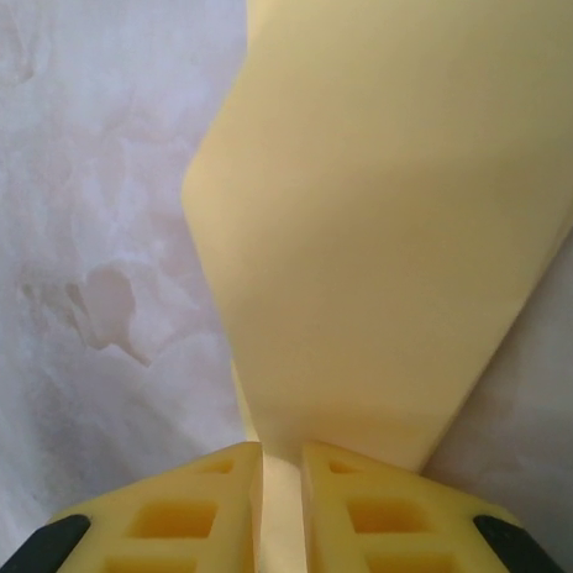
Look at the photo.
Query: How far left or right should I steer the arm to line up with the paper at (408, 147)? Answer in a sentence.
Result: The horizontal offset in the image from the tool tip to the paper at (408, 147) is 1.8 cm right.
